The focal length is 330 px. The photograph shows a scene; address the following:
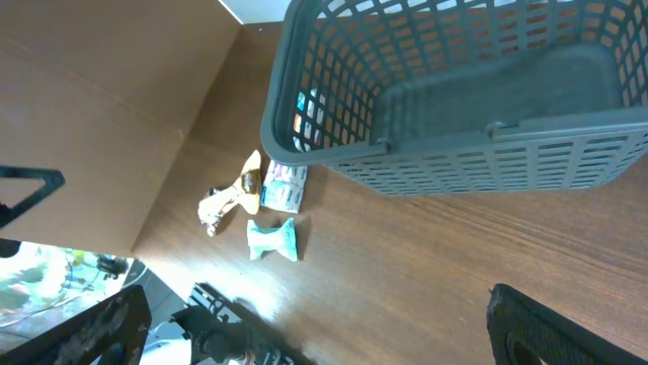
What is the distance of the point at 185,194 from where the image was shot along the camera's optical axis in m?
0.928

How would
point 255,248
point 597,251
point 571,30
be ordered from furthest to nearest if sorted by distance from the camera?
point 255,248 > point 571,30 > point 597,251

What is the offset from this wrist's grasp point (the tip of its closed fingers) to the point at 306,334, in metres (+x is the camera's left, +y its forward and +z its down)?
(0.027, 0.498, 0.241)

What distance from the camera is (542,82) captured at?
1.650 ft

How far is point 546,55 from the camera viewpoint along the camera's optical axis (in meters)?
0.507

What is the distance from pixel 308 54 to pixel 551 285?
472 mm

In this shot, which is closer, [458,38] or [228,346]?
[458,38]

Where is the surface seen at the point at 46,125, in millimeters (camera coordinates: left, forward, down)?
(627, 742, -128)

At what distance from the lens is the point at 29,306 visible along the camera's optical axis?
2.134 m

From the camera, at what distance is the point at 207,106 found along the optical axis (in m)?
1.026

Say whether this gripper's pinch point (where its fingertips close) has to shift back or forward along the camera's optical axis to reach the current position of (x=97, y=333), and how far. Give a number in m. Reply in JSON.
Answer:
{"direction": "back", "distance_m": 0.022}

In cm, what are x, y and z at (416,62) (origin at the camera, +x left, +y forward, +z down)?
(-17.0, 58.1, -21.1)

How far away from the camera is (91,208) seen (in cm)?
85.8

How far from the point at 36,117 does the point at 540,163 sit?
95.0 cm

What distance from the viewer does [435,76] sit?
1.954 ft

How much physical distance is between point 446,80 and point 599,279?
376mm

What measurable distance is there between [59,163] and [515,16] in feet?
3.202

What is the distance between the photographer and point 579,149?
0.282 m

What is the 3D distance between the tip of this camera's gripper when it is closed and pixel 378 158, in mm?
246

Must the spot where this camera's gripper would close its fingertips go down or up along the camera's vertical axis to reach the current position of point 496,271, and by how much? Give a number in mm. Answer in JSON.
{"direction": "down", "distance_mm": 95}

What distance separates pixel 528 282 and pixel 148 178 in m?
0.958

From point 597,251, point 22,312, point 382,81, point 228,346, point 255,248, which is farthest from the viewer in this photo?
point 22,312

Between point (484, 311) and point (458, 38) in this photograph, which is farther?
point (458, 38)

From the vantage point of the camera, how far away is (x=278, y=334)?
24.44 inches

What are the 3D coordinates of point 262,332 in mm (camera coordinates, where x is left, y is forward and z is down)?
(114, 641, 294)

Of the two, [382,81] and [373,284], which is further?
[382,81]
